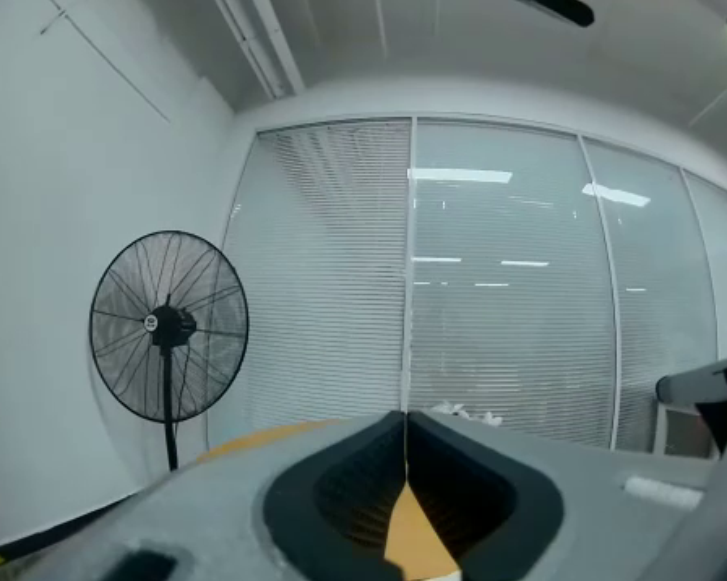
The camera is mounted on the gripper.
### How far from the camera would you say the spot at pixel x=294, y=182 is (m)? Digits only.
1.338

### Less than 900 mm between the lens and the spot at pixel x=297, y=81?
No.

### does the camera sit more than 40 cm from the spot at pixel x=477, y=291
Yes.

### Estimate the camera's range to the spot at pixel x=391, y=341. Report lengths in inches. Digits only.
42.0

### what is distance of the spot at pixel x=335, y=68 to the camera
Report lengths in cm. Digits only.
150.1

